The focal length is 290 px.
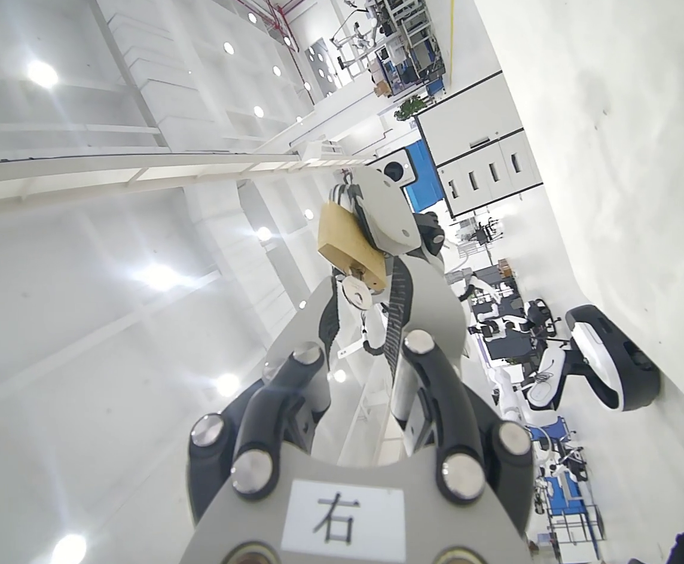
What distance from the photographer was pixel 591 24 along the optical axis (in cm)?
16.4

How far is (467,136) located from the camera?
65.34 inches

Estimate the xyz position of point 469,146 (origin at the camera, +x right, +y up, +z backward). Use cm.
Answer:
(77.4, 82.2, -166.7)

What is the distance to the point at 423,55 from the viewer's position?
5209 mm

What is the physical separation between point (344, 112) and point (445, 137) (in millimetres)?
5228

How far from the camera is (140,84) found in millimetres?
4212

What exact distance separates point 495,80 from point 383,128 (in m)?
5.564

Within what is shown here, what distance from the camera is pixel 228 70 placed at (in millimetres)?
5516

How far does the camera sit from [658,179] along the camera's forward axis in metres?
0.169

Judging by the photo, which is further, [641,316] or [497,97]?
[497,97]

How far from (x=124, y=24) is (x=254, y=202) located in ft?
11.011

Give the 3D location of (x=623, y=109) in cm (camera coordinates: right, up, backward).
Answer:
(19.3, 11.8, -17.4)

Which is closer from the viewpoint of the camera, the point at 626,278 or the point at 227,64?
the point at 626,278

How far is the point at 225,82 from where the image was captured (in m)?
5.550

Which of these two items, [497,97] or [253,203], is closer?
[497,97]

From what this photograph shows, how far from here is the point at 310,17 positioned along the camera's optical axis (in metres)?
6.433

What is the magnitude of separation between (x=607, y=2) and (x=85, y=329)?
4.350 m
